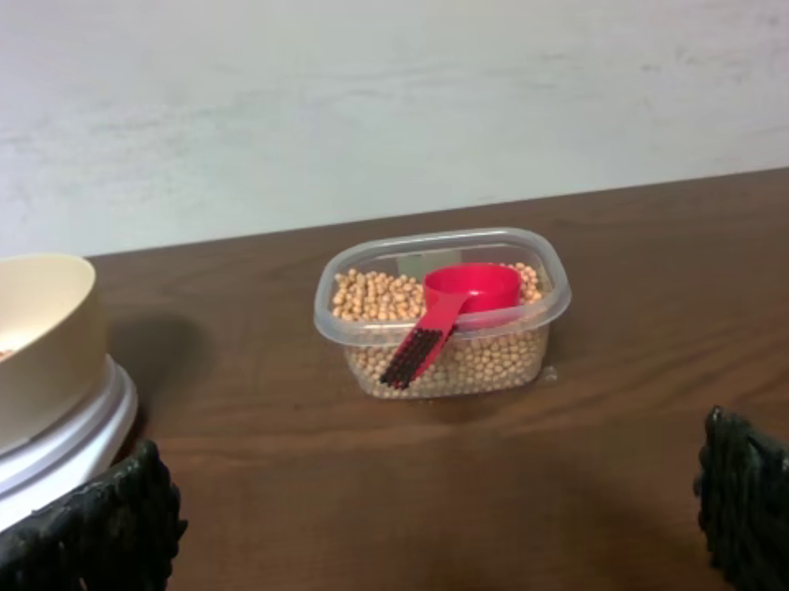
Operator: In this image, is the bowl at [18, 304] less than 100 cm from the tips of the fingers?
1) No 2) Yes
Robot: 2) Yes
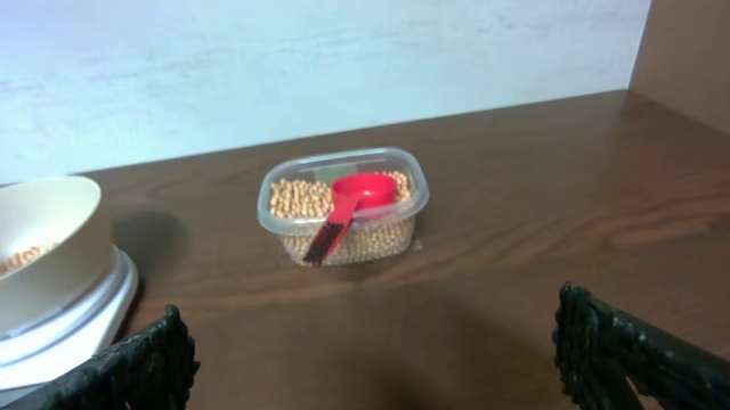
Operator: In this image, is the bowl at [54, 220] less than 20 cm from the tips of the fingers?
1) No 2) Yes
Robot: 1) No
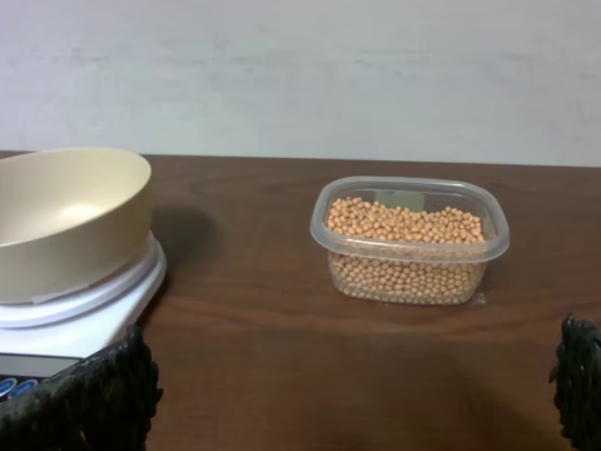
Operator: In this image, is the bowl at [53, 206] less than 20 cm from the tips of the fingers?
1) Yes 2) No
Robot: 2) No
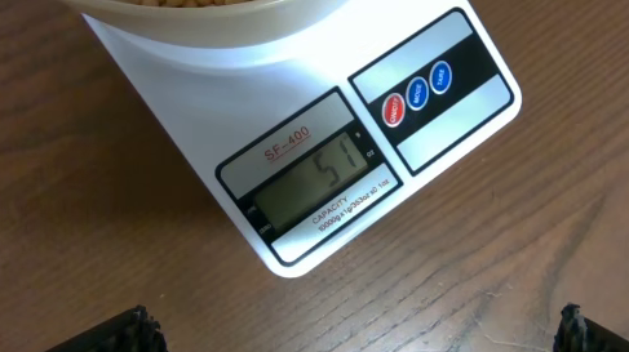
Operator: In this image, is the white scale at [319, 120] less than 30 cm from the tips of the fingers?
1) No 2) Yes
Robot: 2) Yes
